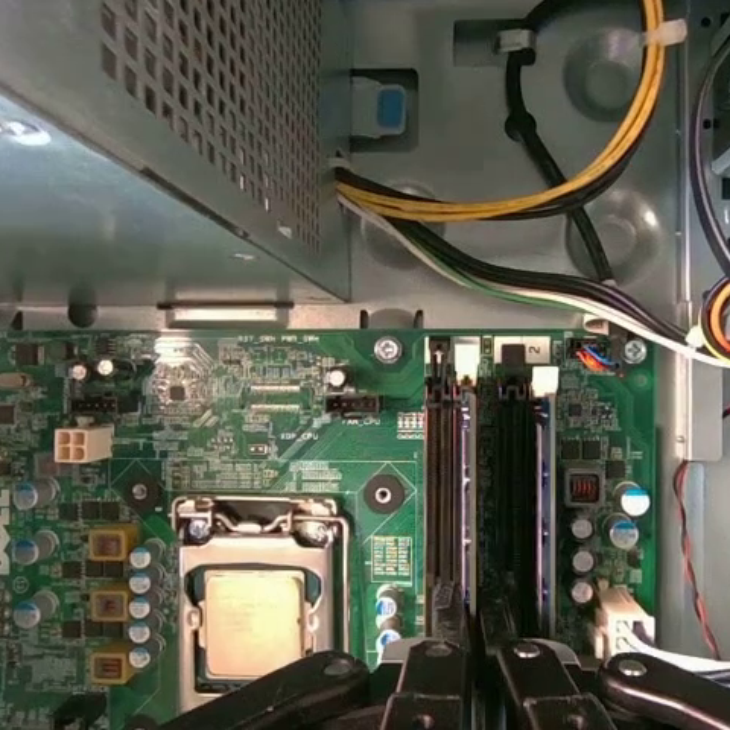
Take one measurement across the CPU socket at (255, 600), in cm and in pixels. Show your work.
Actual span ~ 4.9 cm
Endpoints: (180, 604), (347, 597)
Span in pixels = sqrt((347 - 180)**2 + (604 - 597)**2) = 167 px
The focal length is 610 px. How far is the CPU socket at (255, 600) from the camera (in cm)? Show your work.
Distance = focal length * actual span / span in pixels = 610 * 4.9 / 167 = 17.9 cm
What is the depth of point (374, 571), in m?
0.179
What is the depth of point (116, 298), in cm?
17.6
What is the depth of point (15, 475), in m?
0.185
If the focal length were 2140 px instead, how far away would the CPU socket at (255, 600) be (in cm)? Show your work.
Distance = focal length * actual span / span in pixels = 2140 * 4.9 / 167 = 62.8 cm
